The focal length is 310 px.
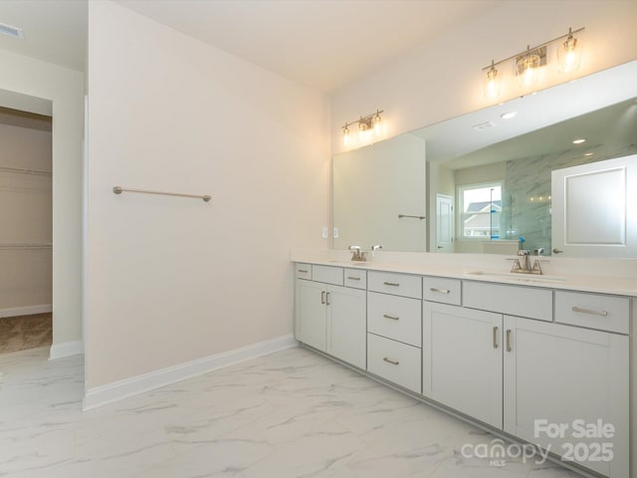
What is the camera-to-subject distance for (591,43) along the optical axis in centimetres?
169

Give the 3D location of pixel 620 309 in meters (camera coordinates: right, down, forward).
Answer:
(1.19, 0.28, 1.22)

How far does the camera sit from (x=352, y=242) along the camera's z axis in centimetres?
305

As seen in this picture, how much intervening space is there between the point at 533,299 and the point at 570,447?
2.08 feet

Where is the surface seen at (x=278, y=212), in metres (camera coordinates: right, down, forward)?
(-0.38, -0.25, 2.88)

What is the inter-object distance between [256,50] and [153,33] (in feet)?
2.43

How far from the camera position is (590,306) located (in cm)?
129

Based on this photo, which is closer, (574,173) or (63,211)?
(574,173)

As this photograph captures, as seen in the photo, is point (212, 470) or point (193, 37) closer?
point (212, 470)

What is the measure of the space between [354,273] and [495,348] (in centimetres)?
105

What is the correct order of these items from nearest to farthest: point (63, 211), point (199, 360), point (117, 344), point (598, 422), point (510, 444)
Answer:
point (598, 422)
point (510, 444)
point (117, 344)
point (199, 360)
point (63, 211)

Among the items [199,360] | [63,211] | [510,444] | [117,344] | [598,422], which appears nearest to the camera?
[598,422]

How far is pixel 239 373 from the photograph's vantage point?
7.82ft

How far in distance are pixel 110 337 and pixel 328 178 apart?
233cm

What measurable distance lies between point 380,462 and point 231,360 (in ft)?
4.91

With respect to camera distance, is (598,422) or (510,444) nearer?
(598,422)

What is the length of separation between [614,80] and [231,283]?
275cm

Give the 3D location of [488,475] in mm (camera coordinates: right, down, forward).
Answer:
(750, 1044, 1367)

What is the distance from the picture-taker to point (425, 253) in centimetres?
246

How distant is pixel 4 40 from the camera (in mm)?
2398

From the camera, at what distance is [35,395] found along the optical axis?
2.05 m

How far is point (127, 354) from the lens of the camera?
206 centimetres

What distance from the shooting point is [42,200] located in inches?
172
